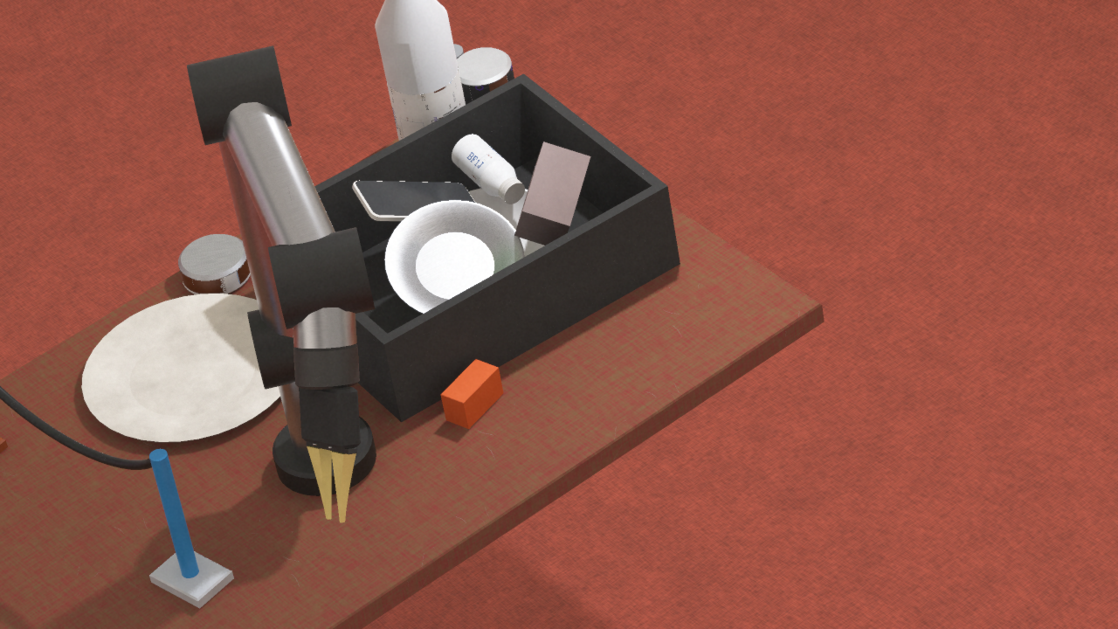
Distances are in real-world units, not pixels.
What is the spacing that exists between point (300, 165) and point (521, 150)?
74.5 cm

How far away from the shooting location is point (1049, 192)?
20.953 ft

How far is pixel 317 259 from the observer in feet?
14.745

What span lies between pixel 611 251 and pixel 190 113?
1.931m

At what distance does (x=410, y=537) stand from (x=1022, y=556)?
128.0cm

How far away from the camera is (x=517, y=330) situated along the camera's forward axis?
16.410ft

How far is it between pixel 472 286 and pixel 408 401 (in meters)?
0.151

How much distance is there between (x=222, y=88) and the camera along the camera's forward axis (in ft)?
15.040

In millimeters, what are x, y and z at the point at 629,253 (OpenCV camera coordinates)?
(82, -71, 5048)

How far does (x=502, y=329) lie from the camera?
16.361ft

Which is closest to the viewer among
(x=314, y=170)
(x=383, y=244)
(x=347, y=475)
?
(x=347, y=475)

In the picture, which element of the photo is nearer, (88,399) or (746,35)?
(88,399)

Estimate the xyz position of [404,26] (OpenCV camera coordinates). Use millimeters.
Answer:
(-183, -341, 5118)

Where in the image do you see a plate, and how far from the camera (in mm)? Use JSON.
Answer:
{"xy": [178, 370], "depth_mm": 5083}

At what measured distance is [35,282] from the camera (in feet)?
21.536

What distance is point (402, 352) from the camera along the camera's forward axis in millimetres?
4910

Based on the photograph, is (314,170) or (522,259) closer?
(522,259)

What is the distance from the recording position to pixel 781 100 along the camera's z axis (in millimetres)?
6643
